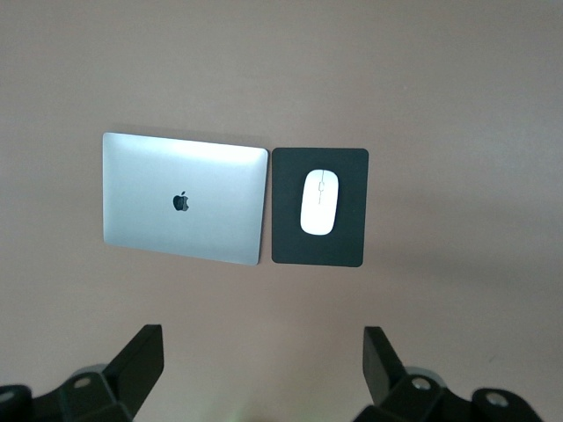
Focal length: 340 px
Ignore everything else; how wide is the laptop in centimetres? A rough figure will do. Just the number. 21
Measure the width of the white mouse from the image. In centimetres, please. A rough figure will do. Just the number. 6
Estimate the camera's range to the white mouse. In centimetres, please. A rough figure will do. Just the number. 57
Tell me the actual length of the laptop. In centimetres, please. A rough figure will do. Just the number. 30
Work out how long the white mouse is. In centimetres, please. A rough figure will do. Just the number. 11
How far away from the viewer does the laptop sit in centimetres? A rough figure will do. Just the number. 61
